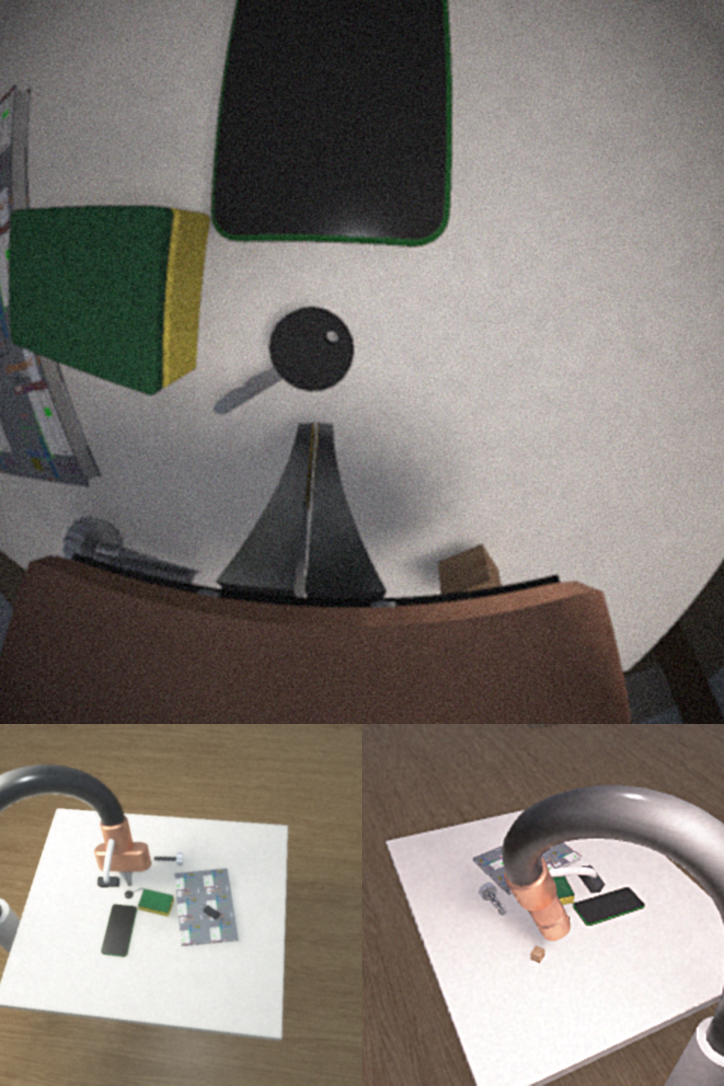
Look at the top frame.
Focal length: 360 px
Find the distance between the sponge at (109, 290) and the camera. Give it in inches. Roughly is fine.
3 inches or so.
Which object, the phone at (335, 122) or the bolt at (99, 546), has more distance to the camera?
The bolt is further.
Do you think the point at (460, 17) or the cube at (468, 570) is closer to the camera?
Looks like the point at (460, 17).
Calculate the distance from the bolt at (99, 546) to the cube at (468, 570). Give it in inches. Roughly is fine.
It comes to 7 inches.
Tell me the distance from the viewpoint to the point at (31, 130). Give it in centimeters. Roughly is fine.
10 centimeters from the camera.
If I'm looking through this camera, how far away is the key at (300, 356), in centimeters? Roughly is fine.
The depth is 11 centimeters.
